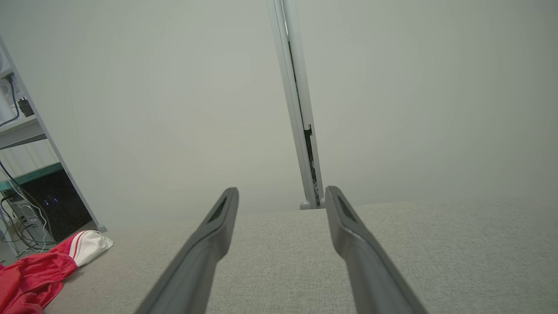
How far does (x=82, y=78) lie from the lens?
722 millimetres

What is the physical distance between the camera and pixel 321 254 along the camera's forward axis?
320 millimetres

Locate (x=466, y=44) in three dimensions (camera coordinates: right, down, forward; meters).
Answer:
(0.475, -0.282, 0.526)

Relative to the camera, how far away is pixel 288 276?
0.956 feet

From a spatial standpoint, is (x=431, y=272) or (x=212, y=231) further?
(x=431, y=272)

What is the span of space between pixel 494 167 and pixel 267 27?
77.1 cm

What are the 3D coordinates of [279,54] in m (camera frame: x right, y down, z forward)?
(0.002, -0.287, 0.612)

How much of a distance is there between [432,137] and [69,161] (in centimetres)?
132.3

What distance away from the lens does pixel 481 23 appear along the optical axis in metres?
0.51

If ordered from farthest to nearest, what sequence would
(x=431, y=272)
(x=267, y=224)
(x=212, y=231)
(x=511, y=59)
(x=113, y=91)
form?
(x=113, y=91) → (x=511, y=59) → (x=267, y=224) → (x=431, y=272) → (x=212, y=231)

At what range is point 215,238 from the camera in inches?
3.32

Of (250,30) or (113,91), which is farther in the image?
(113,91)

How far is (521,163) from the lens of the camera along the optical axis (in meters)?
0.59

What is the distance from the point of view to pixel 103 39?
0.67m

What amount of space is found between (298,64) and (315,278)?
1.771ft

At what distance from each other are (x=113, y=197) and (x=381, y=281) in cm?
109.4

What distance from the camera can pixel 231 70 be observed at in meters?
0.65

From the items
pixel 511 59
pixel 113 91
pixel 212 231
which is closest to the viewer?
pixel 212 231

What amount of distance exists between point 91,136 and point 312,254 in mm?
919

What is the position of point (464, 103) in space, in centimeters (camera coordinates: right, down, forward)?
(50.5, -14.2, 57.0)

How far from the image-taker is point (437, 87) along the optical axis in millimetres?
571

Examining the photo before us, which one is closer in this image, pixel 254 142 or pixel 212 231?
pixel 212 231

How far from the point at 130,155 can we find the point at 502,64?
1.18m
